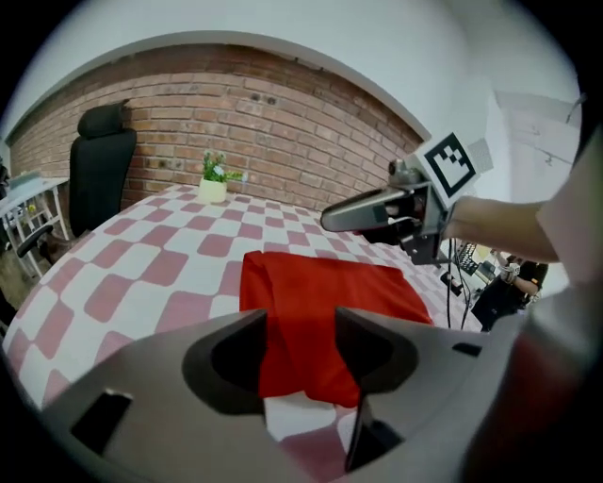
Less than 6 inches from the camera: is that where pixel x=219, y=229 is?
no
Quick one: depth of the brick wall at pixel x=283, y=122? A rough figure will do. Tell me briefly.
Close to 20 inches.
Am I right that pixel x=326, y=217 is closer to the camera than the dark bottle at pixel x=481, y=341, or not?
This image doesn't seem to have a dark bottle in it.
